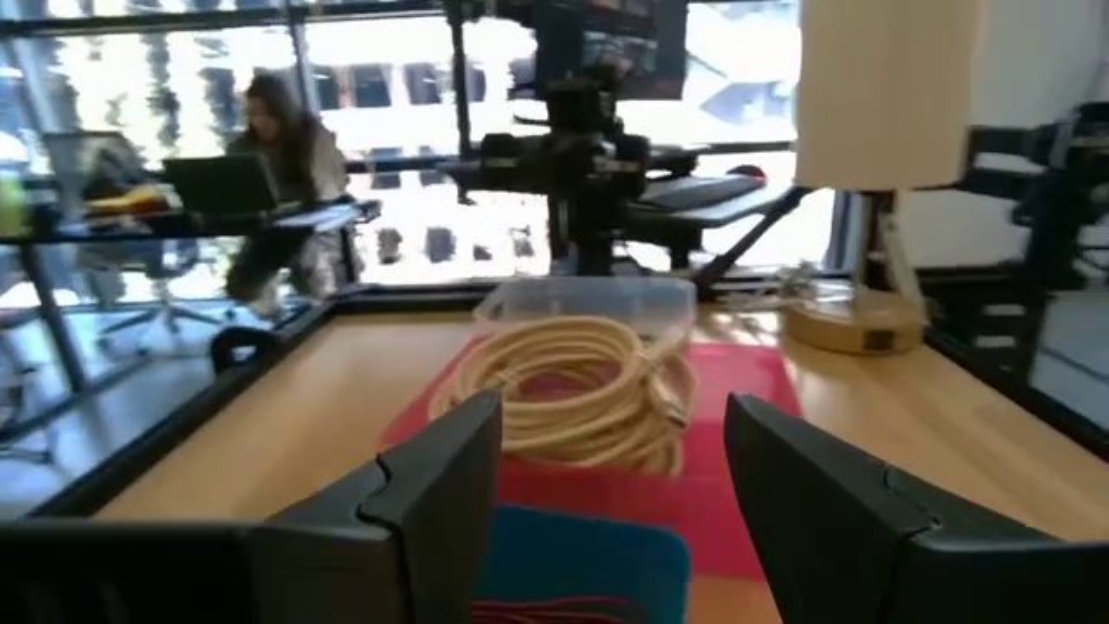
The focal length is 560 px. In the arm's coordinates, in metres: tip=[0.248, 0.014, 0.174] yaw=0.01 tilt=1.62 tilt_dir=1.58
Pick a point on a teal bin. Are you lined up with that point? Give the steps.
Teal bin: pixel (572, 555)
Where the gripper would land if lowered straight down: below the image
Error right in the image ≈ -0.010 m
Error up in the image ≈ 0.124 m
Image right, in the arm's axes = (cos(yaw), sin(yaw)) = (cos(0.01), sin(0.01)) = (1.000, 0.010)
Image up, in the arm's axes = (-sin(yaw), cos(yaw)) = (-0.010, 1.000)
Move = error right * image right + error up * image up = -0.010 * (1.000, 0.010) + 0.124 * (-0.010, 1.000) = (-0.011, 0.124) m
Target = tip + move = (0.248, 0.014) + (-0.011, 0.124) = (0.237, 0.138) m
Length of the move = sqrt((-0.011)^2 + 0.124^2) = 0.124 m
Lined up (within 0.02 m)? 0.124 >= 0.02, so no
